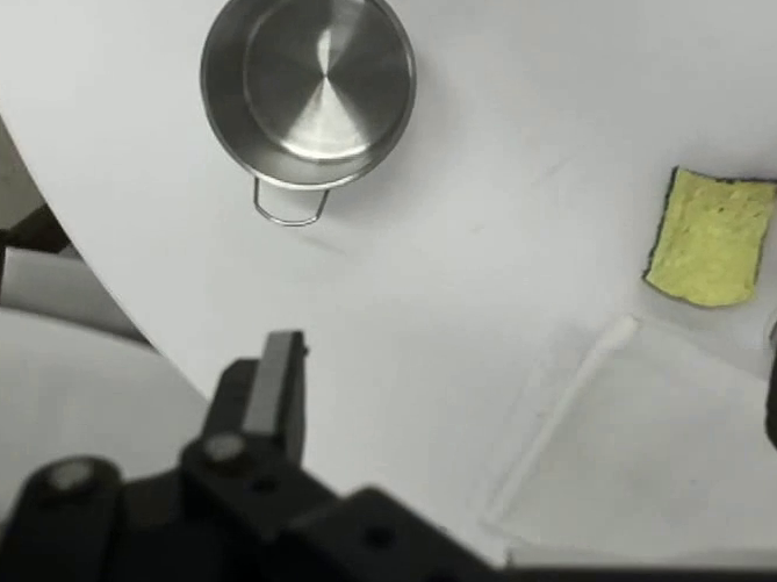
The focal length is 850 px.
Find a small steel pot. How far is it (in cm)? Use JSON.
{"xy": [309, 81], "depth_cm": 43.6}
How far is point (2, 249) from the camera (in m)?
0.770
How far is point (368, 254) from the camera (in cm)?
46.2
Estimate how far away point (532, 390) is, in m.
0.476
